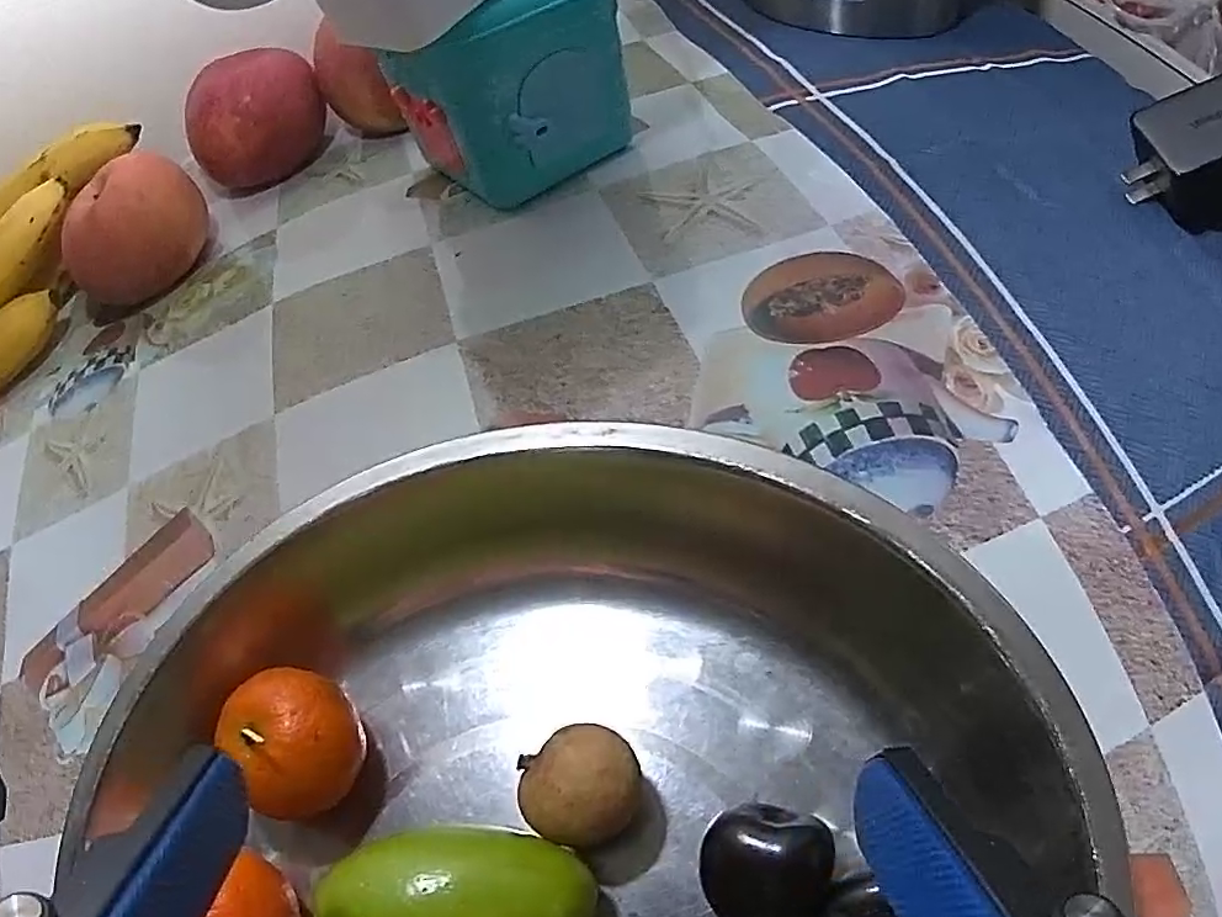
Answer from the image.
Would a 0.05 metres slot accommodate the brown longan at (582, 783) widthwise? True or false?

true

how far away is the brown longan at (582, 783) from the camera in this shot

14 centimetres

